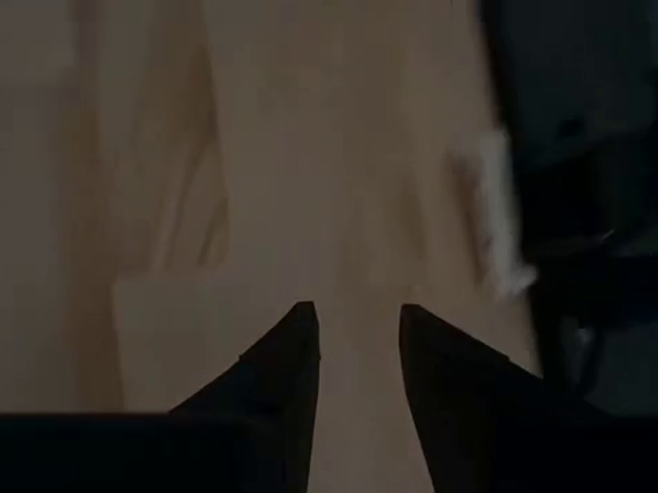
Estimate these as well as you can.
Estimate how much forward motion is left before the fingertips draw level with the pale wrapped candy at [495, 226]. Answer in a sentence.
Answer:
The approach-axis offset between the TCP and the pale wrapped candy at [495, 226] is 108 mm.
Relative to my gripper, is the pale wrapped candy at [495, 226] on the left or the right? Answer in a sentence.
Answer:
The pale wrapped candy at [495, 226] lies to the gripper's right.
